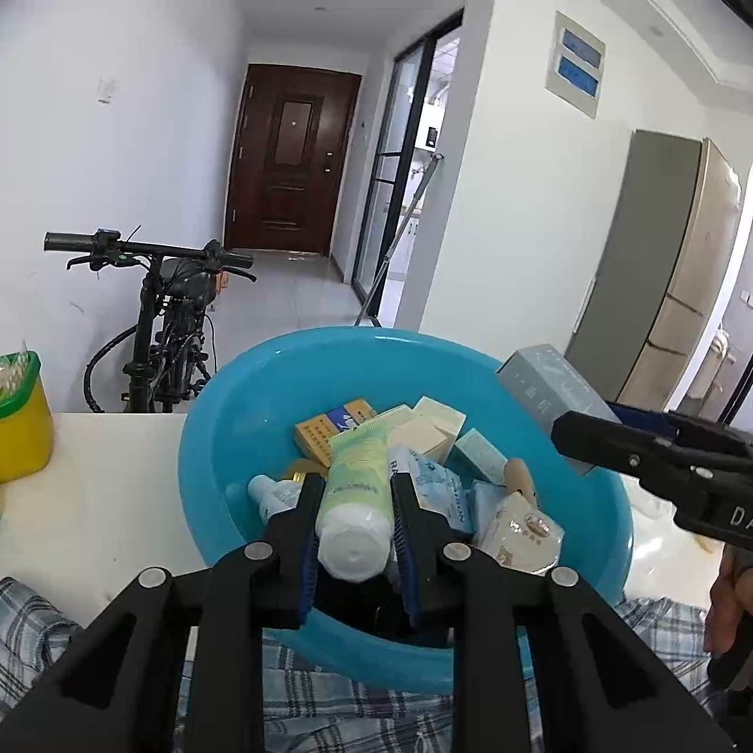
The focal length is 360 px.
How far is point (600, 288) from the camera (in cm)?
148.1
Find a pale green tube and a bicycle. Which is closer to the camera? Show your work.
Pale green tube: at (359, 463), depth: about 12.1 cm
Bicycle: at (168, 324), depth: about 102.7 cm
Depths: 12.1 < 102.7
Closer: pale green tube
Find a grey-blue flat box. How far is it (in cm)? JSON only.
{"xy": [550, 382], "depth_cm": 14.1}
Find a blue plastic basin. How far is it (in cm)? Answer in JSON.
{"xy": [220, 417], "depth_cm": 23.2}
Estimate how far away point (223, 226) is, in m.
3.378
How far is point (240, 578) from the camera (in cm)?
6.6
